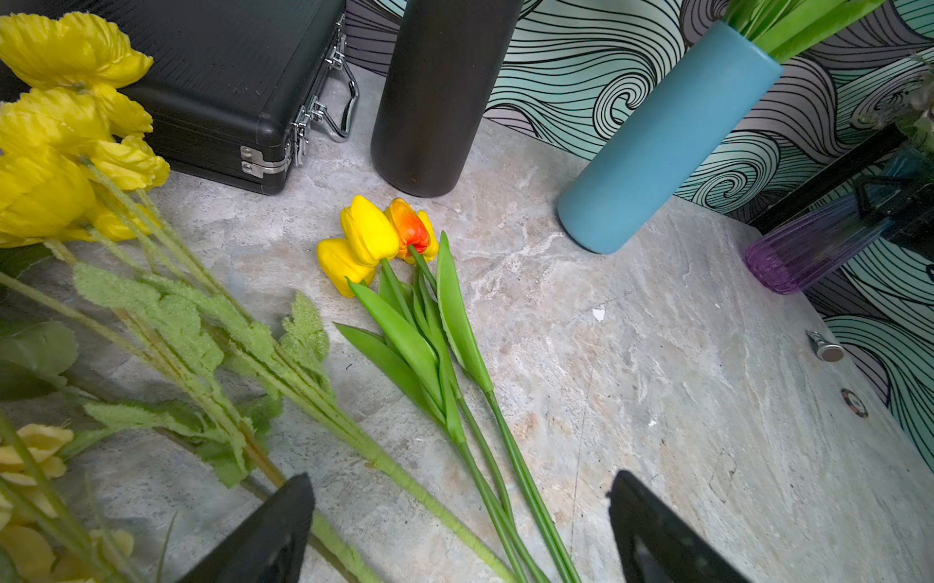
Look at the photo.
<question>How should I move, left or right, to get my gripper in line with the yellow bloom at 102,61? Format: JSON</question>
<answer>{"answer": "left"}</answer>
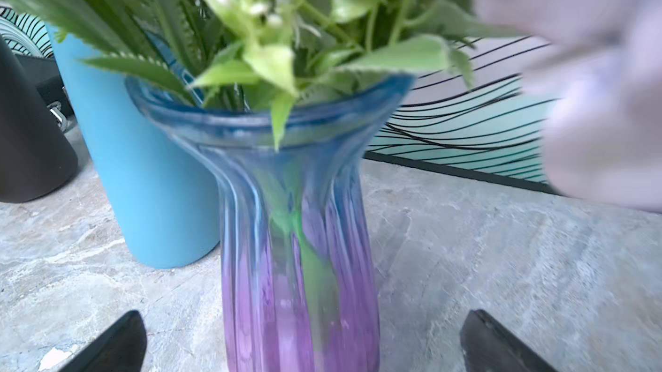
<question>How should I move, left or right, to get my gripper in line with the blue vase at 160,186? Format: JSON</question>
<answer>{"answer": "left"}</answer>
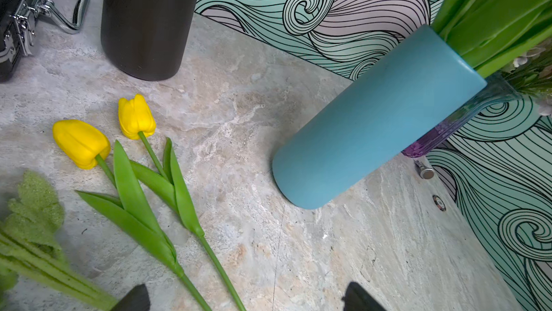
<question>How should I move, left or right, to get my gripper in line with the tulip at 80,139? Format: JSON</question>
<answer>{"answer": "left"}</answer>
